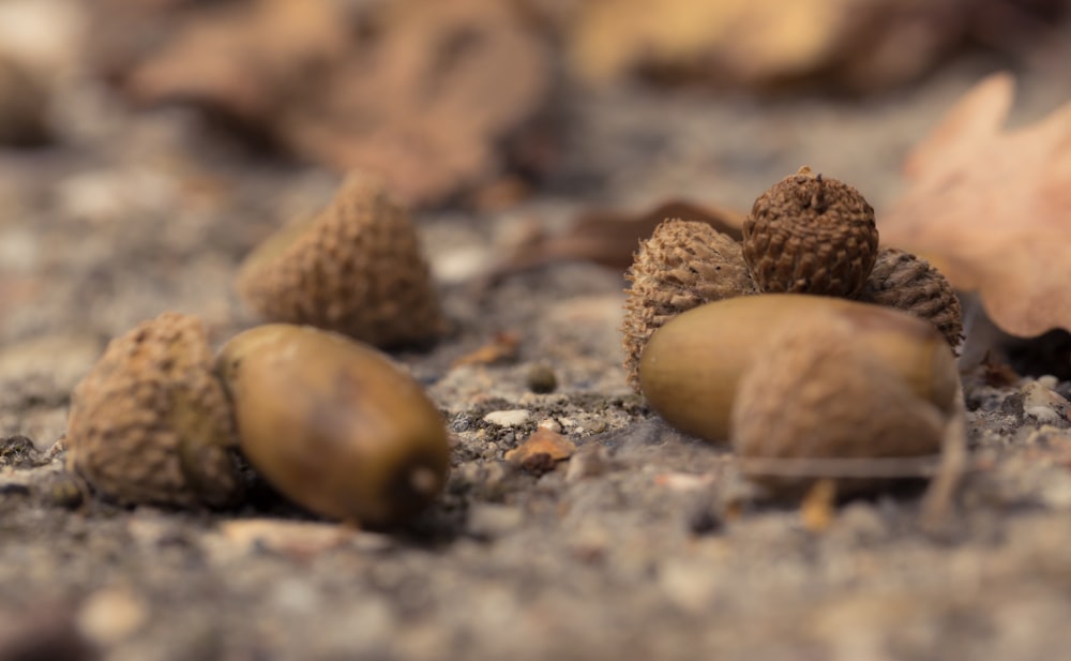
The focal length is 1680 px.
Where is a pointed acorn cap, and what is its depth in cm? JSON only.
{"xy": [834, 408], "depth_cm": 13.5}
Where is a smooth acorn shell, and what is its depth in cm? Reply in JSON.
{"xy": [744, 330], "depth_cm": 14.6}
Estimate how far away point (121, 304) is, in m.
0.231
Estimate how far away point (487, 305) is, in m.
0.225
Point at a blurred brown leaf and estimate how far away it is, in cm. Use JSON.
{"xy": [611, 236], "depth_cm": 20.9}
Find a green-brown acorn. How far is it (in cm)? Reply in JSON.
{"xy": [334, 424], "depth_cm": 13.8}
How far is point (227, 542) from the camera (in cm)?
13.9
